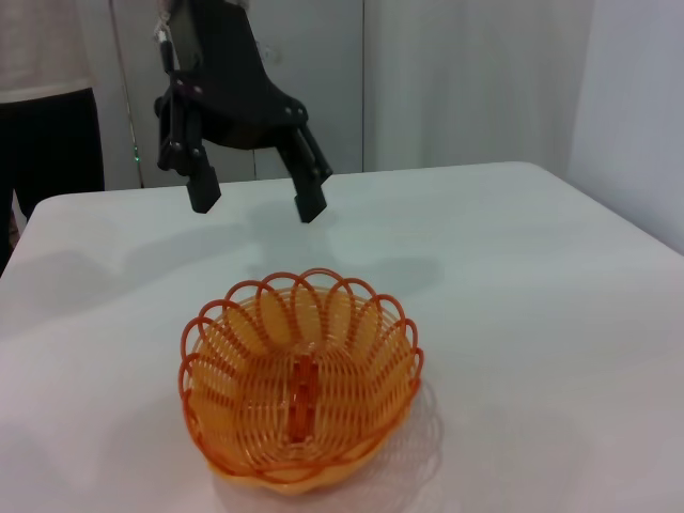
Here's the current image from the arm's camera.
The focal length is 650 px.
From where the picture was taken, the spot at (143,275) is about 21.6 in away.
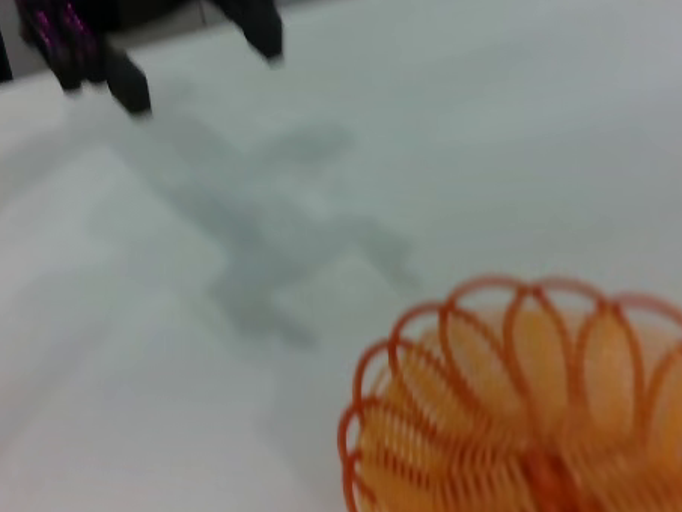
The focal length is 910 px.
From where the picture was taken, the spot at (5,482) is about 14.8 in away.
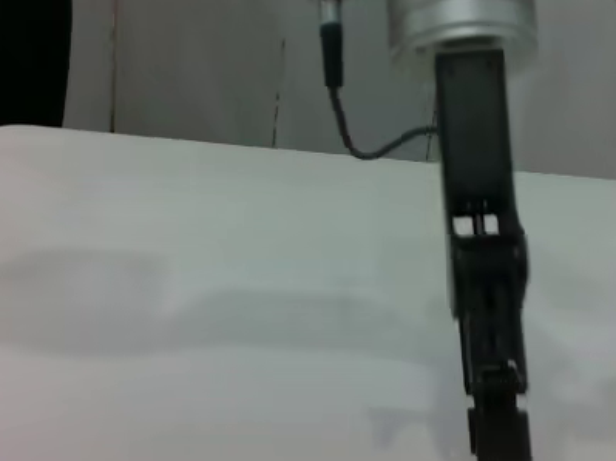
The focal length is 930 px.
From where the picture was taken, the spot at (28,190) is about 24.8 in away.
